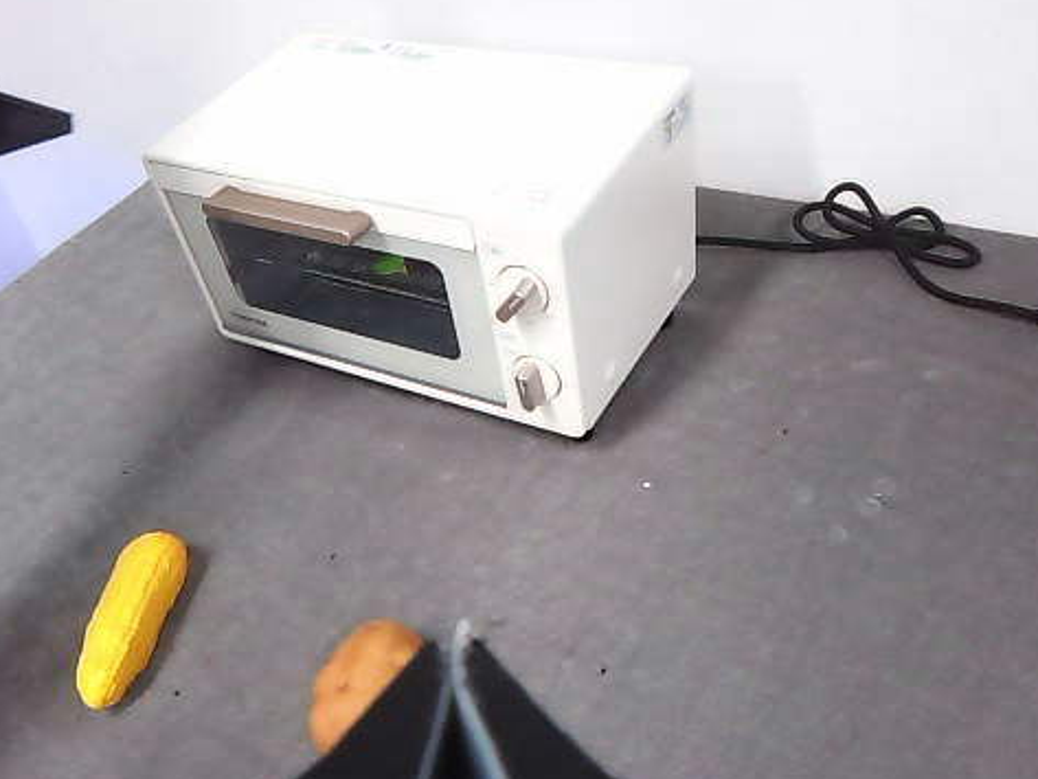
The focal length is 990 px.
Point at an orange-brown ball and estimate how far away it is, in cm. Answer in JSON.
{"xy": [365, 674], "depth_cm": 57.1}
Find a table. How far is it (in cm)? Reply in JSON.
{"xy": [835, 543], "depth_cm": 64.3}
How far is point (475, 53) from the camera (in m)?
0.77
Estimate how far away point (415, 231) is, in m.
0.65
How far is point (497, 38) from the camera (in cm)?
93.6
